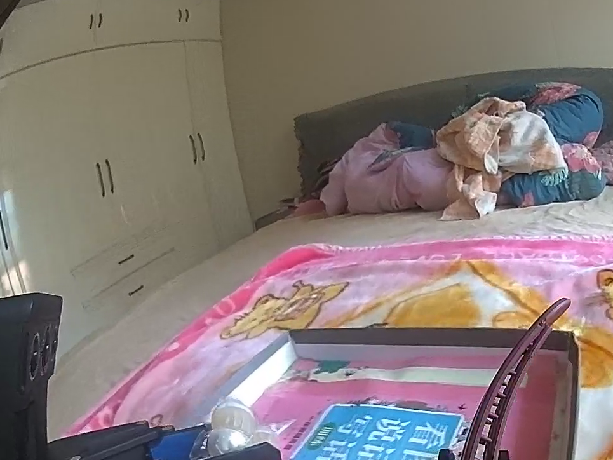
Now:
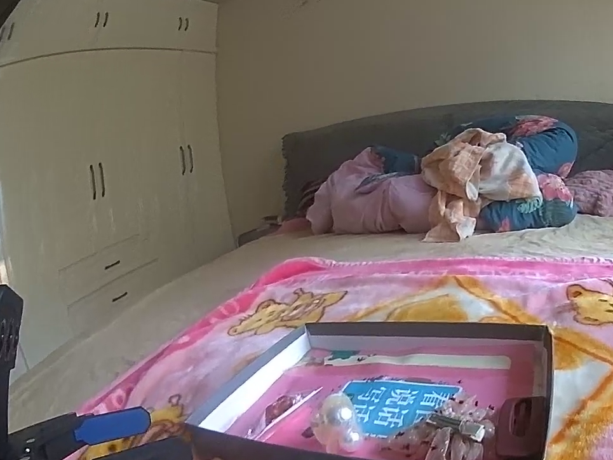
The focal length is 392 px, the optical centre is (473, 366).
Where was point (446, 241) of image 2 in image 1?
[465, 218]
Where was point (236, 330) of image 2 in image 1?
[229, 333]
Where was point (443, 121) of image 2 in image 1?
[462, 92]
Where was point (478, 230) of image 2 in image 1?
[500, 206]
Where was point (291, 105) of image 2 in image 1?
[301, 85]
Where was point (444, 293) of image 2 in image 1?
[456, 283]
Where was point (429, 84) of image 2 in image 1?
[444, 56]
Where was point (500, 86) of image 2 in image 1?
[518, 54]
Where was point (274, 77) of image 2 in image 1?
[282, 59]
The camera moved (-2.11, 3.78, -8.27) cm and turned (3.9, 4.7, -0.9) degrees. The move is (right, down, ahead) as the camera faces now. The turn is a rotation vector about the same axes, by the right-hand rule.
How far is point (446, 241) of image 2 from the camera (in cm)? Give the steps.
In image 1: (465, 218)
Lens distortion: too large to triangulate
Estimated depth ~ 115.2 cm
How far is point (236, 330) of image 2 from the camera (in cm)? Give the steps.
In image 1: (229, 333)
Lens distortion: too large to triangulate
Estimated depth ~ 57.4 cm
